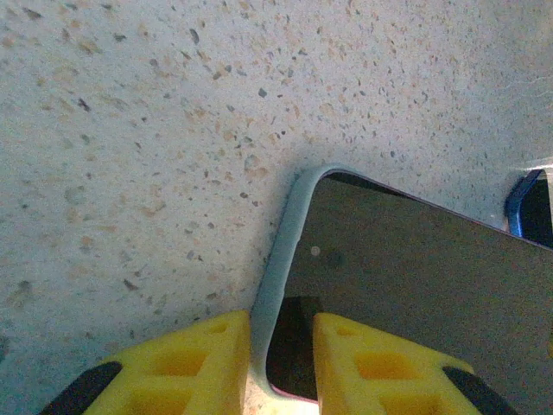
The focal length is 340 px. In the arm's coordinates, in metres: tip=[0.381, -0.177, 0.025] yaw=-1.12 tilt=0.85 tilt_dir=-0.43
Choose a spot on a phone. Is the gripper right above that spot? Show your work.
Phone: pixel (365, 252)
Going straight down, the gripper lands at: (266, 325)
Error right in the picture ≈ 0.038 m
Error up in the picture ≈ 0.019 m
Picture right, in the arm's axes = (cos(yaw), sin(yaw)) = (cos(-1.12), sin(-1.12)) = (0.436, -0.900)
Picture up, in the arm's axes = (-sin(yaw), cos(yaw)) = (0.900, 0.436)
Move = error right · picture right + error up · picture up = 0.038 · (0.436, -0.900) + 0.019 · (0.900, 0.436) = (0.034, -0.026) m
New position = tip + move = (0.381, -0.177) + (0.034, -0.026) = (0.415, -0.203) m
Distance to move = √(0.034² + (-0.026)²) = 0.043 m
Lined up (within 0.02 m)? 0.043 ≥ 0.02, so no
